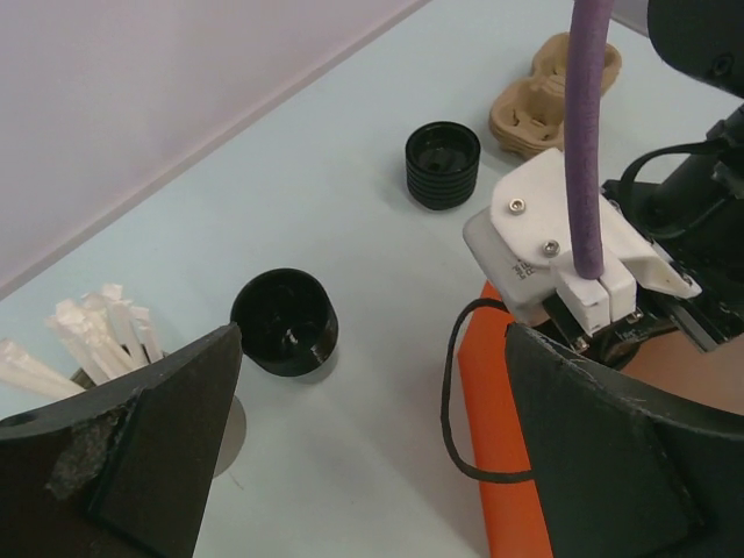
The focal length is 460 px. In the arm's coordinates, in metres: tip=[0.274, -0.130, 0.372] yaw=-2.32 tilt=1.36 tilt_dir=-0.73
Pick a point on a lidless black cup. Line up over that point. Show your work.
Lidless black cup: pixel (283, 313)
Spot straight below the gripper: (404, 458)
Offset right in the picture ≈ -0.116 m
Offset up in the picture ≈ 0.130 m
Picture right, in the arm's axes = (cos(yaw), sin(yaw)) = (cos(-2.32), sin(-2.32)) = (-0.681, -0.732)
Picture up, in the arm's axes = (-sin(yaw), cos(yaw)) = (0.732, -0.681)
Move = offset right × picture right + offset up × picture up = -0.116 × (-0.681, -0.732) + 0.130 × (0.732, -0.681) = (0.174, -0.004) m
Goal = tip + move = (0.274, -0.130) + (0.174, -0.004) = (0.448, -0.134) m
Length of the move = √(0.174² + (-0.004)²) = 0.174 m
Lined up before the move (within 0.02 m)? 0.174 ≥ 0.02, so no
